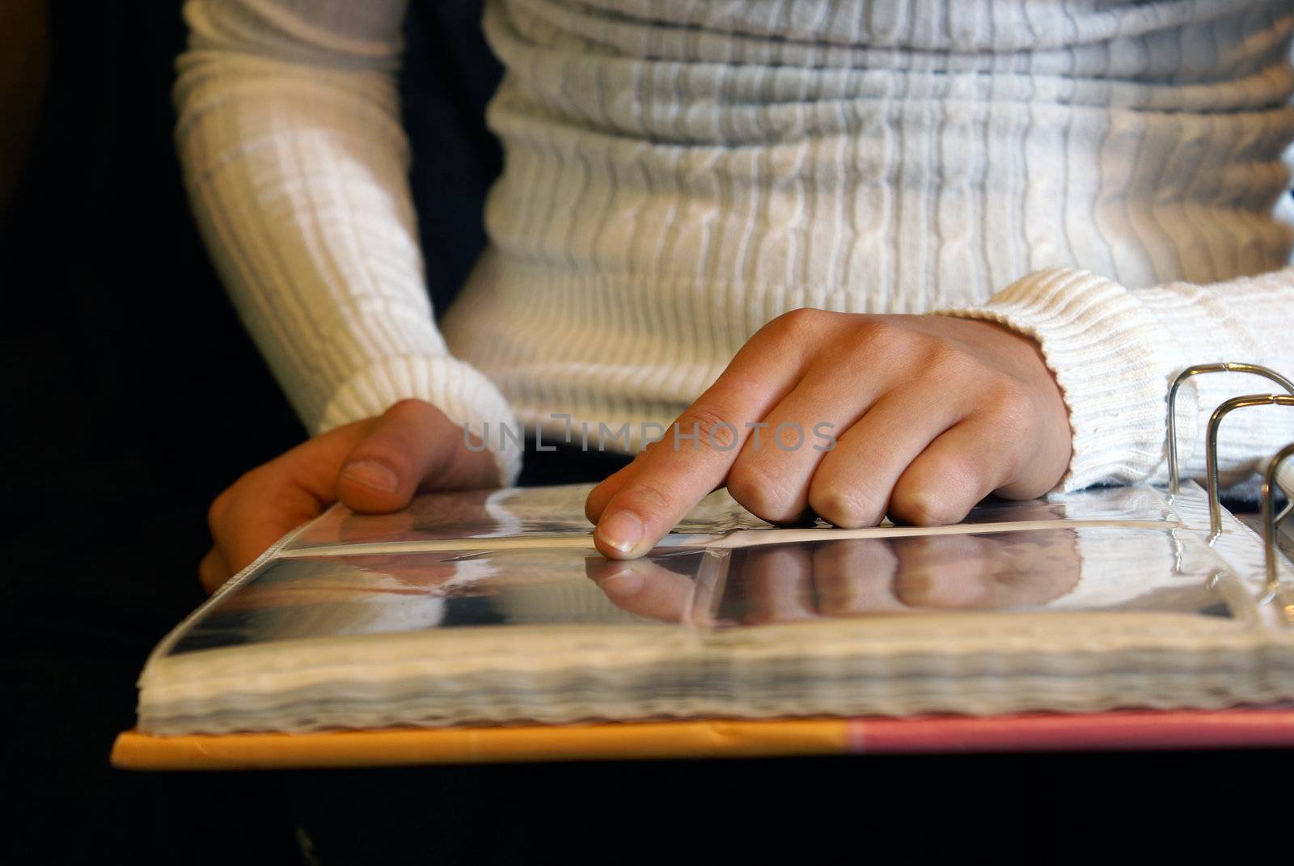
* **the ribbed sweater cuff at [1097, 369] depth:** 41.8 cm.
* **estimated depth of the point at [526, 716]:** 31.0 cm.
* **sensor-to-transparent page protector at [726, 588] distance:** 33.3 cm.
